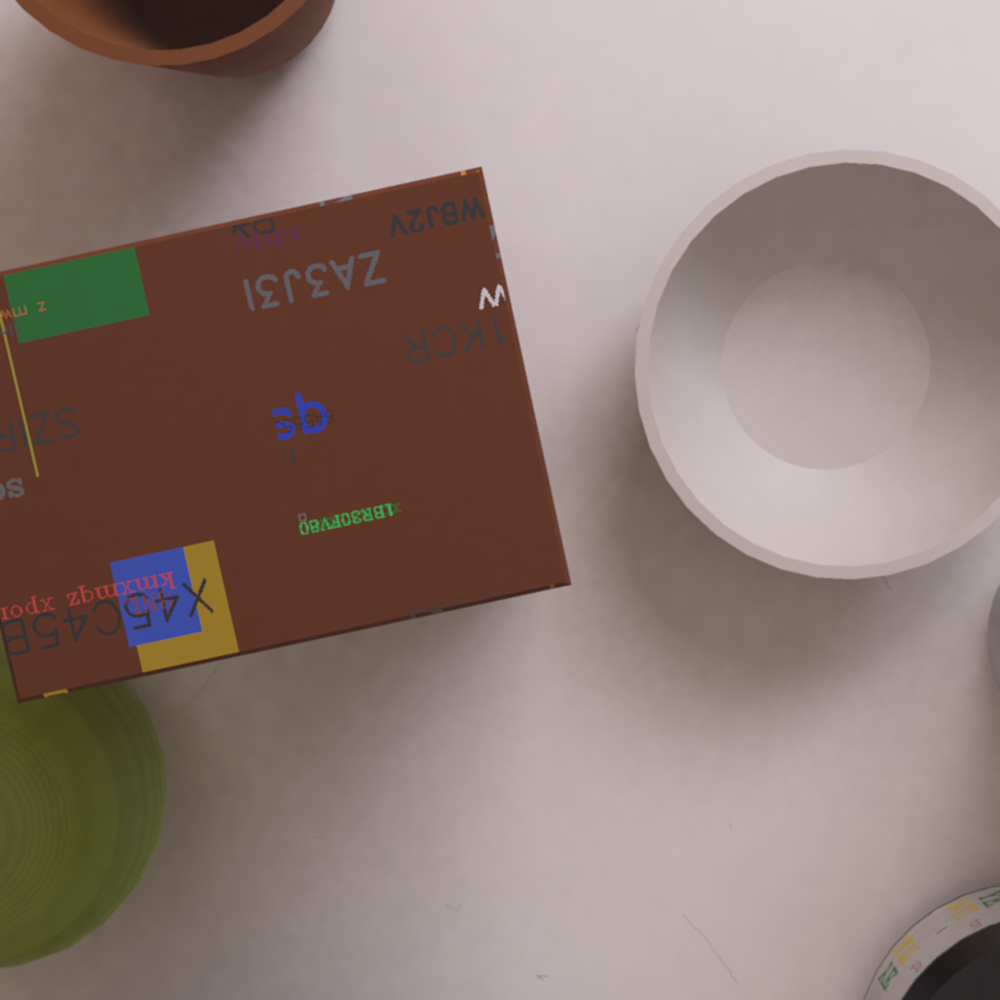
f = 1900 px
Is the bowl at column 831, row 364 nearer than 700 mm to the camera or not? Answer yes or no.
yes
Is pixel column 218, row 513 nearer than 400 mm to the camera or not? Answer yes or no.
yes
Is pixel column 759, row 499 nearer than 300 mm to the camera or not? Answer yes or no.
no
